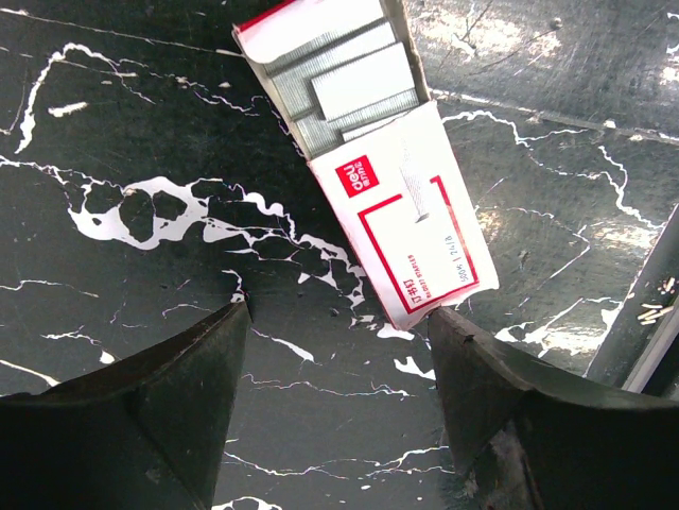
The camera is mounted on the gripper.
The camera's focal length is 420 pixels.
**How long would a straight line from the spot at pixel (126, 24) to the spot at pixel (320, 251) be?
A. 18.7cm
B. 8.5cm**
B.

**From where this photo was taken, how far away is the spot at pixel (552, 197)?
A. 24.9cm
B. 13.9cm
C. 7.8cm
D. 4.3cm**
B.

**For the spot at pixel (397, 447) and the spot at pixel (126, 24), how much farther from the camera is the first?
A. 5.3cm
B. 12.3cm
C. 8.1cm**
C.

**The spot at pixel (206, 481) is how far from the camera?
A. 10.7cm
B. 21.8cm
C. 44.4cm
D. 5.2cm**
A.

